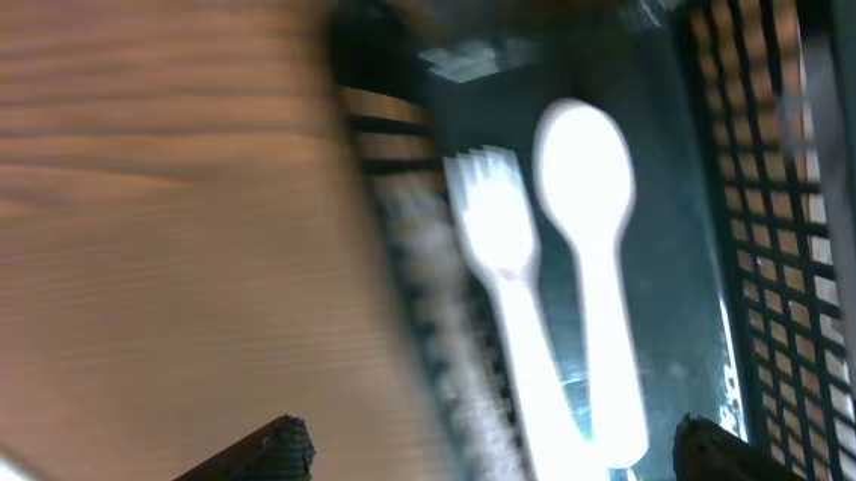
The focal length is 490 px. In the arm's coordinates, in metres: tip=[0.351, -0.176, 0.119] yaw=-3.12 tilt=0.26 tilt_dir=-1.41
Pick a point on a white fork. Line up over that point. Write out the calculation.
White fork: at (488, 195)
Spot straight below the gripper: (496, 293)
Gap right in the picture ~ -0.003 m
Gap up in the picture ~ 0.043 m
Picture right, in the arm's axes = (cos(yaw), sin(yaw)) = (cos(-3.12), sin(-3.12)) = (-1.000, -0.022)
Picture up, in the arm's axes = (-sin(yaw), cos(yaw)) = (0.022, -1.000)
Move = gap right * picture right + gap up * picture up = -0.003 * (-1.000, -0.022) + 0.043 * (0.022, -1.000) = (0.004, -0.043) m
New position = tip + move = (0.351, -0.176) + (0.004, -0.043) = (0.355, -0.219) m
Distance to move = sqrt(0.004**2 + (-0.043)**2) = 0.043 m
Lined up before the move (within 0.02 m)? 0.043 >= 0.02, so no
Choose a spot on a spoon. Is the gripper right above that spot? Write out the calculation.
Spoon: at (581, 163)
Spot straight below the gripper: (496, 293)
Gap right in the picture ~ 0.035 m
Gap up in the picture ~ 0.056 m
Picture right, in the arm's axes = (cos(yaw), sin(yaw)) = (cos(-3.12), sin(-3.12)) = (-1.000, -0.022)
Picture up, in the arm's axes = (-sin(yaw), cos(yaw)) = (0.022, -1.000)
Move = gap right * picture right + gap up * picture up = 0.035 * (-1.000, -0.022) + 0.056 * (0.022, -1.000) = (-0.034, -0.057) m
New position = tip + move = (0.351, -0.176) + (-0.034, -0.057) = (0.317, -0.233) m
Distance to move = sqrt((-0.034)**2 + (-0.057)**2) = 0.066 m
Lined up (within 0.02 m)? 0.066 >= 0.02, so no
